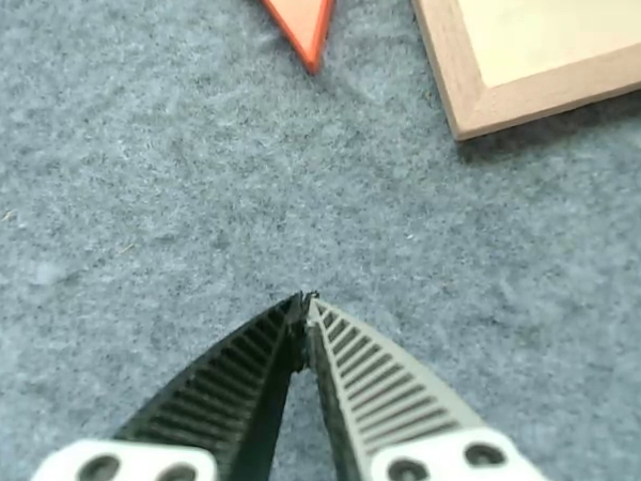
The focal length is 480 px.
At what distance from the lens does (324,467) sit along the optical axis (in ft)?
0.418

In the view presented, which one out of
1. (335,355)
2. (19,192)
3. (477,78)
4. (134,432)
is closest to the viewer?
(134,432)

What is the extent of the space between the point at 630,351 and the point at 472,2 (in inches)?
3.87

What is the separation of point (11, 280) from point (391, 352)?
0.117m

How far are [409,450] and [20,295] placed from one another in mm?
125

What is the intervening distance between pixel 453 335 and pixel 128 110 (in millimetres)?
113

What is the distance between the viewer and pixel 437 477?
69 mm

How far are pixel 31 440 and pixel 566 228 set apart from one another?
0.160 m

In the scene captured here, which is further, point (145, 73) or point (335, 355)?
point (145, 73)

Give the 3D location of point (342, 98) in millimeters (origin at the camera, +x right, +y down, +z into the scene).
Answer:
(6, -40, 136)

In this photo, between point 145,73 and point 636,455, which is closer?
point 636,455

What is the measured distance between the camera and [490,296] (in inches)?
4.90

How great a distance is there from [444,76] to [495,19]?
0.022m

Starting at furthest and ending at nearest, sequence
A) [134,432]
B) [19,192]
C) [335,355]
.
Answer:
1. [19,192]
2. [335,355]
3. [134,432]

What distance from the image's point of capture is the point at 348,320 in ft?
0.371

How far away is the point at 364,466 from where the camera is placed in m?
0.074

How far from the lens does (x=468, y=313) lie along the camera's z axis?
12.5 centimetres

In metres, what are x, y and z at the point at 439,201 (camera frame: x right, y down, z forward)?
(0.032, -0.010, 0.130)

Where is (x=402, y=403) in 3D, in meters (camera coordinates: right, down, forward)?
(0.015, 0.029, 0.087)

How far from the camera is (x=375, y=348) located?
10.2cm

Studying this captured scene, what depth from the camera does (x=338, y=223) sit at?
13.3cm

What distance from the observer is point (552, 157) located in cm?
12.7
